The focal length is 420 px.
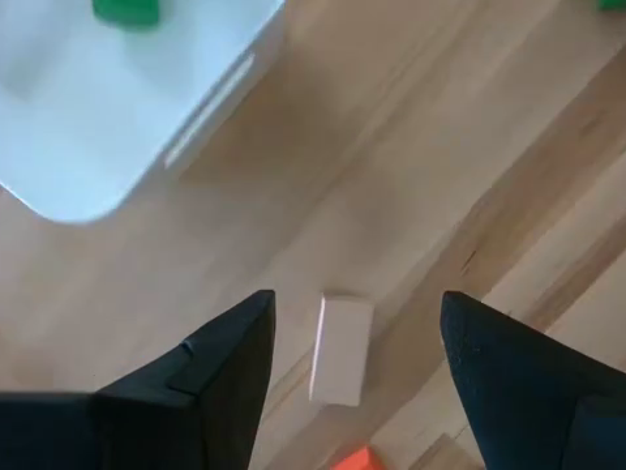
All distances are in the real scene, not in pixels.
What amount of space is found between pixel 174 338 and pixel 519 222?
213 mm

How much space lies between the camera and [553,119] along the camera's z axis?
0.774ft

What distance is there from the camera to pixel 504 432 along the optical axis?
0.254 feet

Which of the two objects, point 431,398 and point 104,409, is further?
point 431,398

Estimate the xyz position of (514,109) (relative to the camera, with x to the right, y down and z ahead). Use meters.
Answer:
(0.114, -0.071, 0.235)

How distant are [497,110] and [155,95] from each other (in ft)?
0.621

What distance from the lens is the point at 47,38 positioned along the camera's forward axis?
227 millimetres

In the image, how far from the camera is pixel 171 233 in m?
0.242

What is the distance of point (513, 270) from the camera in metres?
0.246

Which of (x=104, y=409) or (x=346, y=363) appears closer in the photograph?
(x=104, y=409)

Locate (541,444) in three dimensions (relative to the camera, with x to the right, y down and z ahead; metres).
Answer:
(0.038, 0.034, 0.067)

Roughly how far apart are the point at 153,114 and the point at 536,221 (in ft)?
0.740

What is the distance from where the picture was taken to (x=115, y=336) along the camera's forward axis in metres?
0.248

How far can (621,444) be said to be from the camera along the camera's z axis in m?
0.051

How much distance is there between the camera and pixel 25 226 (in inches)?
9.48

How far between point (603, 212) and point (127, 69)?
0.924 ft

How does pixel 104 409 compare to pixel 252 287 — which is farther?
pixel 252 287

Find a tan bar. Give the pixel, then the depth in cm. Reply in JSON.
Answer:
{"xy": [341, 349], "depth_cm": 24.3}
